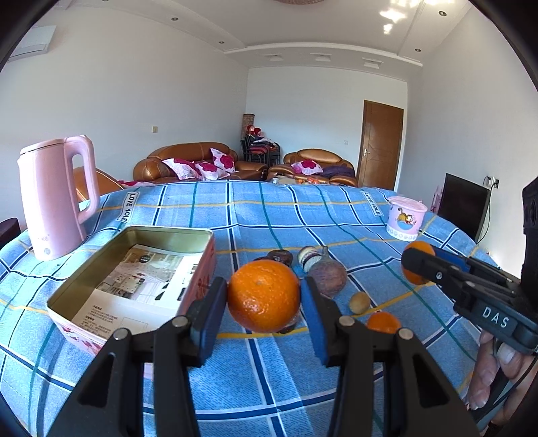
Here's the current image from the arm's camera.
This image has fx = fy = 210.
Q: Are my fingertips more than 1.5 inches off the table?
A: yes
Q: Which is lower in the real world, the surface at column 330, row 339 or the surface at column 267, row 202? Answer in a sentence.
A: The one that's lower is the surface at column 267, row 202.
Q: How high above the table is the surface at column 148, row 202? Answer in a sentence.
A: The surface at column 148, row 202 is 1.3 inches above the table.
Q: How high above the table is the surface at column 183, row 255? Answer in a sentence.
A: The surface at column 183, row 255 is 0.0 inches above the table.
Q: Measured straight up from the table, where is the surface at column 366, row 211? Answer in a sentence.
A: Relative to the table, the height of the surface at column 366, row 211 is 0.7 inches.
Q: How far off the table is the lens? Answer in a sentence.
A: The camera is 6.6 inches above the table.
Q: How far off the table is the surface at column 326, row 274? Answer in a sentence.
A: Measured up from the table, the surface at column 326, row 274 is at 1.3 inches.
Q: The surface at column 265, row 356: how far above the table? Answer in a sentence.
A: Measured up from the table, the surface at column 265, row 356 is at 0.0 inches.
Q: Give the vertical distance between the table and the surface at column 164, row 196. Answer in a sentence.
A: Relative to the table, the height of the surface at column 164, row 196 is 1.5 inches.
